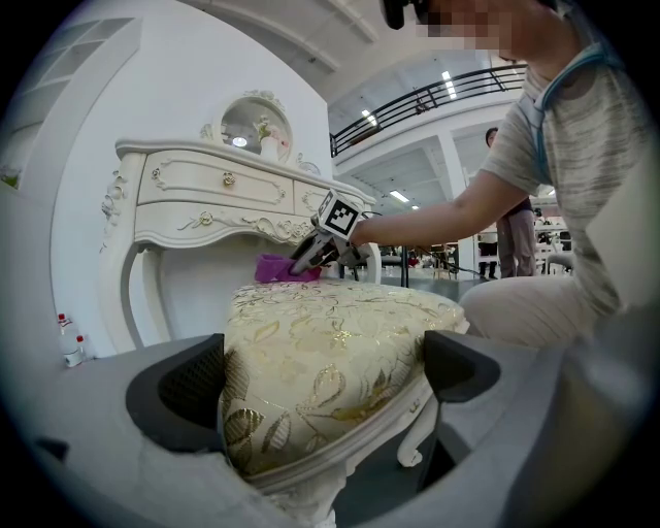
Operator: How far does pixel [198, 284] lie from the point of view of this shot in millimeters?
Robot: 569mm
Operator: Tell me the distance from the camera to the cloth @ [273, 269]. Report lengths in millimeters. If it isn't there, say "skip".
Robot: 304mm
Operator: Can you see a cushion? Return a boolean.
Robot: true
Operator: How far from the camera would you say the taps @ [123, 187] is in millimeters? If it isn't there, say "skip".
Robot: skip
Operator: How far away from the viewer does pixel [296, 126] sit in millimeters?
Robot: 889mm
